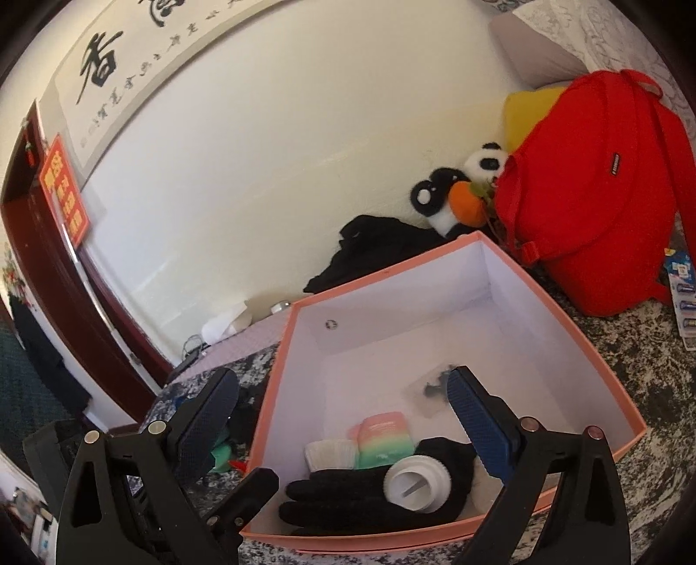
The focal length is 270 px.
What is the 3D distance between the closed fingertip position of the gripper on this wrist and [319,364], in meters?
0.315

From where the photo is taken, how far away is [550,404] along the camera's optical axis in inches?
8.39

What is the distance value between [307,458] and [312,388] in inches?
4.55

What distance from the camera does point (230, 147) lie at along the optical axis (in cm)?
59.9

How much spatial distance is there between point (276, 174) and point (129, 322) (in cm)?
95.2

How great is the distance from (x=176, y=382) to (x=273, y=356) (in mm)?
436

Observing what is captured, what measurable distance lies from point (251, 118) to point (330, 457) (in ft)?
2.436

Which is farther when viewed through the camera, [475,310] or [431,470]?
[475,310]

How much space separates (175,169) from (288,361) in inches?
27.14

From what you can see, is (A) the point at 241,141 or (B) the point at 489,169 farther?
(A) the point at 241,141

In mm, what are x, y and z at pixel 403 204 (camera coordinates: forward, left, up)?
(672, -164, 240)

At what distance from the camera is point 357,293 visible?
40.0cm

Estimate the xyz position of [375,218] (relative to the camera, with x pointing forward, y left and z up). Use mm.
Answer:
(690, -89, 203)

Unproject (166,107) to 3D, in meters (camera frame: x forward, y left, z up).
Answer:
(0.517, 0.520, 0.557)

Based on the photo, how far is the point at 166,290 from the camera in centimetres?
83.7

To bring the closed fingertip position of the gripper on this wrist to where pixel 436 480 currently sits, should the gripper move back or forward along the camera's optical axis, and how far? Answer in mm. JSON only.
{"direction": "forward", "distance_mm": 54}

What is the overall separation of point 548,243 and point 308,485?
43.5 centimetres

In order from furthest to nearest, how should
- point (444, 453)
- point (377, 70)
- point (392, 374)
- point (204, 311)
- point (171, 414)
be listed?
point (204, 311), point (171, 414), point (377, 70), point (392, 374), point (444, 453)

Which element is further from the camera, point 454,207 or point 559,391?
point 454,207

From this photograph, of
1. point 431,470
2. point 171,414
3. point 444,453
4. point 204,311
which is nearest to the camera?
point 431,470

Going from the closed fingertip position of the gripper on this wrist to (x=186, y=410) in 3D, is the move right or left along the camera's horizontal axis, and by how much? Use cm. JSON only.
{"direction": "left", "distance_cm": 5.3}

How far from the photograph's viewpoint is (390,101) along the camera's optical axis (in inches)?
21.01

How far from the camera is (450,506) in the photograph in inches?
6.86

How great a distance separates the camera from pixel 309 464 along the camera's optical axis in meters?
0.271

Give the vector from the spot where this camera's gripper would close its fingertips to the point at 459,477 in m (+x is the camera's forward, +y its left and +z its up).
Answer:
(0.065, -0.111, -0.137)

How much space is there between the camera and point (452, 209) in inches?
20.76

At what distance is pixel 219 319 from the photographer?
780mm
